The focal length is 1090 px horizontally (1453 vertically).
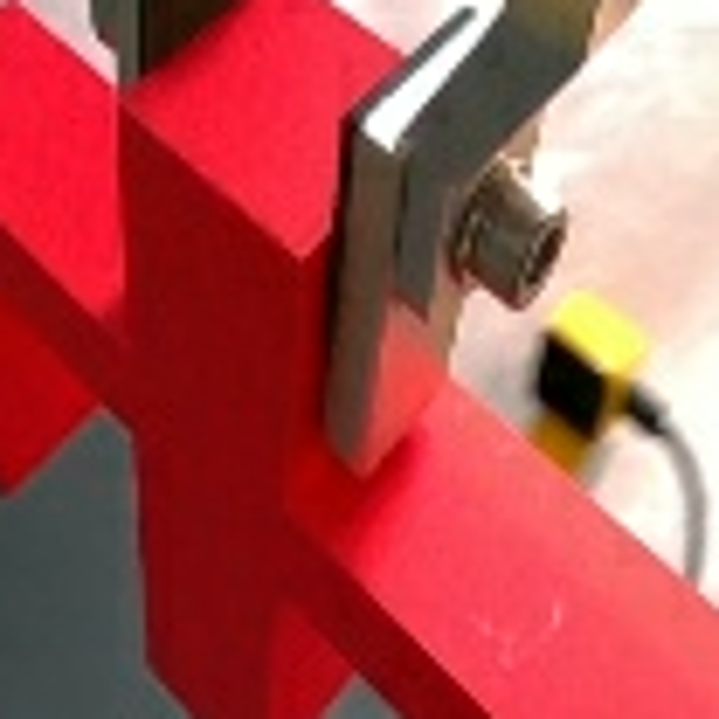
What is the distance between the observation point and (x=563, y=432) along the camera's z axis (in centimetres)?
56.8

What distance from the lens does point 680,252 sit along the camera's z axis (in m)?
0.597

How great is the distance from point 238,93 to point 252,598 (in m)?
0.056

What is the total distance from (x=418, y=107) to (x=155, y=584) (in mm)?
88

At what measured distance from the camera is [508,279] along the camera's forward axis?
11.6 centimetres

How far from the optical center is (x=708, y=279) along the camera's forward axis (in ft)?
1.940

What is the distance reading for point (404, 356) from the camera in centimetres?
12.9

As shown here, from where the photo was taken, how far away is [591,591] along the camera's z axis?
0.467ft

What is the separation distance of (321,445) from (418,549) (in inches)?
0.63

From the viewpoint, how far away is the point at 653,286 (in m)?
0.598

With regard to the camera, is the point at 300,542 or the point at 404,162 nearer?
the point at 404,162

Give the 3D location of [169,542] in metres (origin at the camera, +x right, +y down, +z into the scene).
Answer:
(-0.030, 0.022, 0.168)

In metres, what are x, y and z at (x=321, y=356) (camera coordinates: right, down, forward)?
(-0.005, 0.000, 0.133)

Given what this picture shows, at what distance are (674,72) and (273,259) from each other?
0.525 m

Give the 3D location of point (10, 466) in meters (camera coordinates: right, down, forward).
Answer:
(-0.072, 0.016, 0.215)

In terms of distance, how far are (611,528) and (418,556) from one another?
0.027 meters

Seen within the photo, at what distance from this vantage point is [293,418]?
13.4 cm

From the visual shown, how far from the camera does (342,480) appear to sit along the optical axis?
0.477 ft

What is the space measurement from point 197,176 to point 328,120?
1.7 cm
